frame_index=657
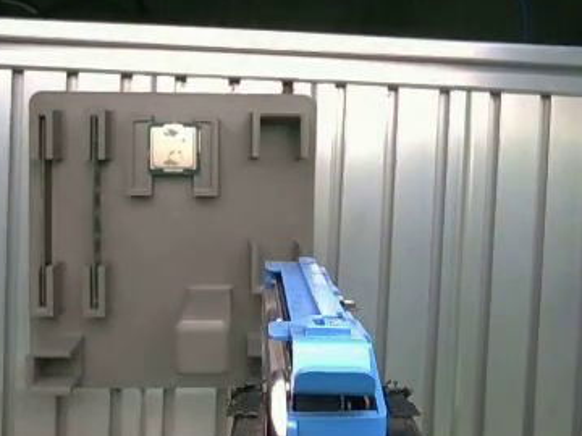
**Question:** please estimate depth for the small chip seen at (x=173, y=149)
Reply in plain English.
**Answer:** Maybe 452 mm.

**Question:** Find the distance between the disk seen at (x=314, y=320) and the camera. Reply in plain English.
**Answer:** I'd estimate 167 mm.

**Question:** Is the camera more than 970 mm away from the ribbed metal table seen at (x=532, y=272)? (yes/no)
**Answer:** no

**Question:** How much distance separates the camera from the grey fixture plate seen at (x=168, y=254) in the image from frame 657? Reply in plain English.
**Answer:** Maybe 471 mm.

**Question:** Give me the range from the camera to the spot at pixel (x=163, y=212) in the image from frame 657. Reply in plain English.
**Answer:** It's about 466 mm away.

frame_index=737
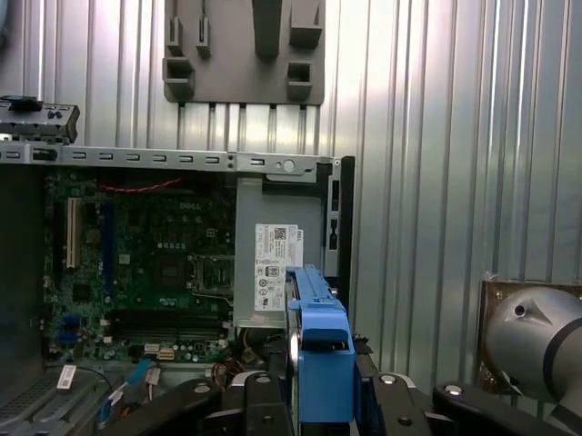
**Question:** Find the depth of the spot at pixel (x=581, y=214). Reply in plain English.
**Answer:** Around 504 mm.

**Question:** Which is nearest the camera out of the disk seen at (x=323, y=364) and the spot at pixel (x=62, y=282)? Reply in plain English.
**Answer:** The disk seen at (x=323, y=364), I think.

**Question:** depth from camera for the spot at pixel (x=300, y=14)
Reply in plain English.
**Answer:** Estimated at 462 mm.

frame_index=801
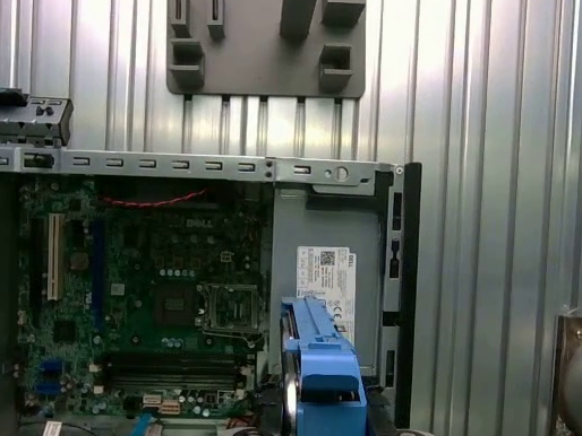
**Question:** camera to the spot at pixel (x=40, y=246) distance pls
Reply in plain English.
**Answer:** 443 mm.

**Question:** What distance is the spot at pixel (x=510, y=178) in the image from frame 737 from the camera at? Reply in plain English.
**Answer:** Looks like 498 mm.

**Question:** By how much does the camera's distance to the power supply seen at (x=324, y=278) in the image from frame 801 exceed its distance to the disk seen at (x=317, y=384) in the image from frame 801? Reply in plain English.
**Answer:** The power supply seen at (x=324, y=278) in the image from frame 801 is 188 mm farther back.

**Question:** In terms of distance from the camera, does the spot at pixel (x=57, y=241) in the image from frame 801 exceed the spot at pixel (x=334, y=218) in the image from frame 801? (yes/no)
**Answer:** yes

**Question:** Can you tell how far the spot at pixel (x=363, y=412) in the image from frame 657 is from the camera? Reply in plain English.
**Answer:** Close to 138 mm.

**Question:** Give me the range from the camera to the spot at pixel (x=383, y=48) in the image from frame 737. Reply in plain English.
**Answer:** It's about 483 mm away.

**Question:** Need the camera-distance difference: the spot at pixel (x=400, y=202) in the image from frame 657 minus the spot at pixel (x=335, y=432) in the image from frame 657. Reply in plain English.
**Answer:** By about 356 mm.

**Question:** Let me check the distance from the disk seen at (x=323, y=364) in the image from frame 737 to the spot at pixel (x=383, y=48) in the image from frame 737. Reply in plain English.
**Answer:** Close to 468 mm.

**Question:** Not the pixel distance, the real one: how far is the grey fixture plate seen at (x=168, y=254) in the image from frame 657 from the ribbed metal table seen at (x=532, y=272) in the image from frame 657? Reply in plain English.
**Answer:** 280 mm or so.

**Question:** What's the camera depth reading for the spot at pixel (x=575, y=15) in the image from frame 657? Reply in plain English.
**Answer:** Close to 1336 mm.

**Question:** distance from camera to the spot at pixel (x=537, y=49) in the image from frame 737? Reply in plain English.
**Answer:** Maybe 496 mm.

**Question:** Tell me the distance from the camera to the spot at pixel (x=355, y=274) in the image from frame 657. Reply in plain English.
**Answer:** The camera is 493 mm from the spot at pixel (x=355, y=274) in the image from frame 657.

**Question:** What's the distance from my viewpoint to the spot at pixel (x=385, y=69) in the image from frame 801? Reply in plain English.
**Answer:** Its depth is about 493 mm.

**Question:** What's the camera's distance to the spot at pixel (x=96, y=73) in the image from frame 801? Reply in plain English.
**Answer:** Depth: 473 mm.

